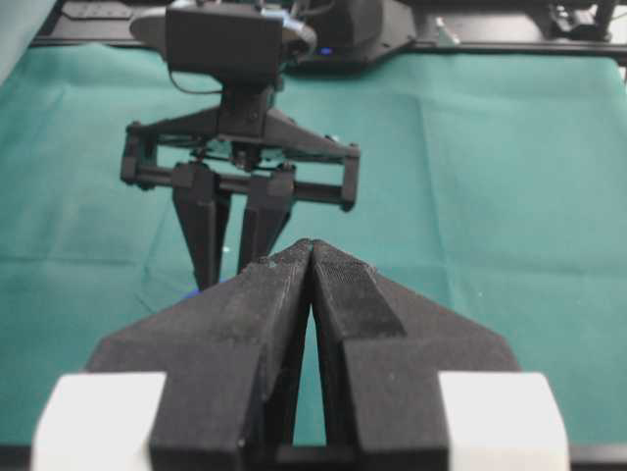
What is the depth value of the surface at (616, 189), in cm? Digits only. 55.9
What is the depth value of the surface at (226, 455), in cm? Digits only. 4.8
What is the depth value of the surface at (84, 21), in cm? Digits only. 78.1
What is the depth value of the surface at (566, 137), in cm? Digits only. 61.6
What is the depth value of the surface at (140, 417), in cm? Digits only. 5.0
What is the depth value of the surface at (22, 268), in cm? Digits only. 47.4
